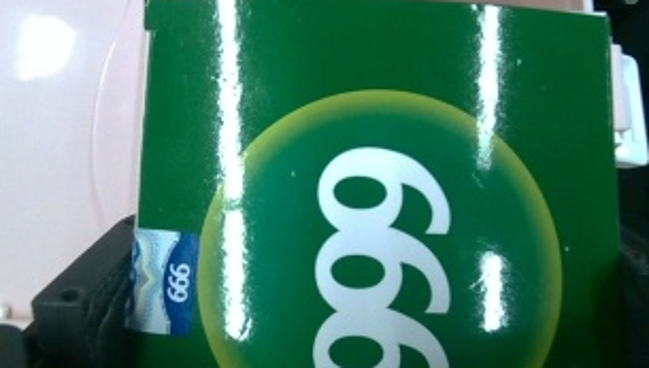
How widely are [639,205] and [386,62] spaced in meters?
0.27

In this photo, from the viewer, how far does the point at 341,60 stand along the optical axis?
0.07 metres

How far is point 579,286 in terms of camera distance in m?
0.07

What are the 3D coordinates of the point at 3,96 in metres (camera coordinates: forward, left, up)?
(0.216, 0.153, 0.042)

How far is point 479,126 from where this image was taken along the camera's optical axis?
7.3cm

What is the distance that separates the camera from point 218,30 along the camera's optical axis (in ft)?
0.24

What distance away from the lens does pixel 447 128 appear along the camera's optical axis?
0.240ft

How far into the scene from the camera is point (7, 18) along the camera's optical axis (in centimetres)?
22.6

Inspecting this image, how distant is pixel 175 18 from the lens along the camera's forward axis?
7.4cm

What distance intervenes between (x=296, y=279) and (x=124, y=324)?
28 millimetres

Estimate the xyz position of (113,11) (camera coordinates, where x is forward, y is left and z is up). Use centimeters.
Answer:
(22.1, 10.1, 8.3)

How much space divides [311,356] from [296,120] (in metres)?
0.04

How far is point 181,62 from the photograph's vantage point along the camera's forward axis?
7.3 cm

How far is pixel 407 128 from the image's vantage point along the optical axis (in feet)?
0.24

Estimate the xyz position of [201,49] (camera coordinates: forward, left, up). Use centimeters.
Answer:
(7.4, 2.0, 2.1)

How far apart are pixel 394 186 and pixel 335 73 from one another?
0.066 feet

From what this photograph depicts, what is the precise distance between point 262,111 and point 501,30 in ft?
0.13
